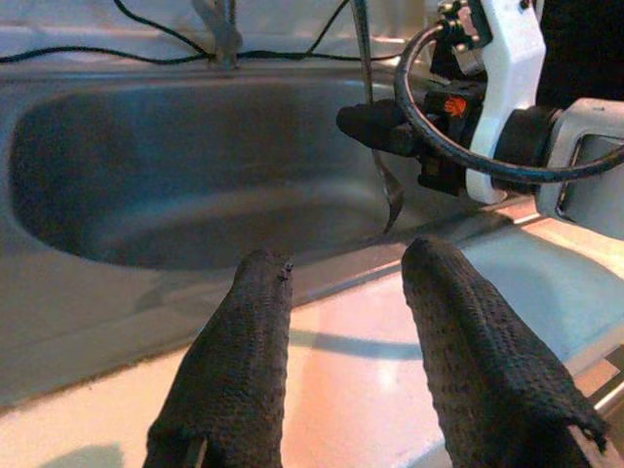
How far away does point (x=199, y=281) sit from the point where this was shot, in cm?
16.8

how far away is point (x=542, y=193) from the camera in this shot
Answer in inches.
8.1

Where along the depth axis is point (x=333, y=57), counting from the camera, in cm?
60.2

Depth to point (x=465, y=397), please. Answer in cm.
6.4

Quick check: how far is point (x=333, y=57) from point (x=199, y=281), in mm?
530

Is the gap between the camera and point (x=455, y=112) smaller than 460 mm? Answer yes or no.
yes

